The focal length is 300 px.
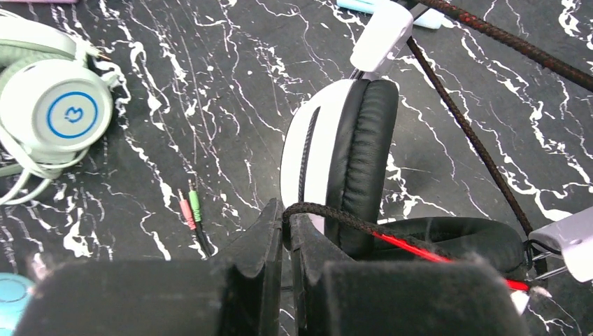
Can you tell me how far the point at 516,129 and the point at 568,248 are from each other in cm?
23.3

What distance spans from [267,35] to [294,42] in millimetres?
34

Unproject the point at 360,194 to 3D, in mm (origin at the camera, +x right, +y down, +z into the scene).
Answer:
(31, 11, 137)

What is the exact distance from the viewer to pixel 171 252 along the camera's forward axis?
34.0cm

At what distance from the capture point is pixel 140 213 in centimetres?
34.9

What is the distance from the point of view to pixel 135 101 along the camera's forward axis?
0.366 m

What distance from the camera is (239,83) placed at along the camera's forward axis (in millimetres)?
354

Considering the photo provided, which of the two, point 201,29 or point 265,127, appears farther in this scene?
point 201,29

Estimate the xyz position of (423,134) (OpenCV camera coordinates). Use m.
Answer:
(0.142, -0.039, 0.324)

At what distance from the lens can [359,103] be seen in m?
0.141

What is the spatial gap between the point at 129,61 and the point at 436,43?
0.365 m

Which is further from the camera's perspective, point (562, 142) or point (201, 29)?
point (201, 29)

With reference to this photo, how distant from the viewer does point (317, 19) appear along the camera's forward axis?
35.2cm

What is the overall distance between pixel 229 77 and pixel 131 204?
18.7cm

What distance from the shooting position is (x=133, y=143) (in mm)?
360

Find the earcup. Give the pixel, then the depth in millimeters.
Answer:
(363, 162), 138 millimeters

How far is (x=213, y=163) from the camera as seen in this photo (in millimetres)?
346
